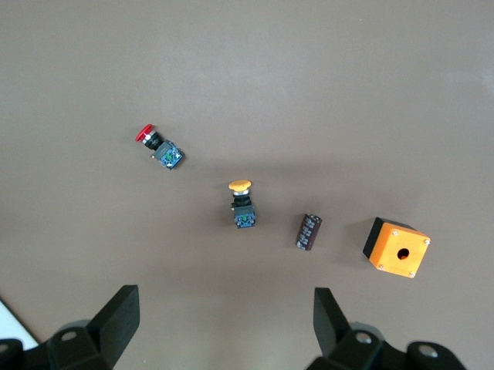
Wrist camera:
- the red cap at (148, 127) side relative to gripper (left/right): left
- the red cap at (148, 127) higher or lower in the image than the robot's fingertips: higher
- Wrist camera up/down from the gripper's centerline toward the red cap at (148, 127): up
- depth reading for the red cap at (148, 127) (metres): 0.48
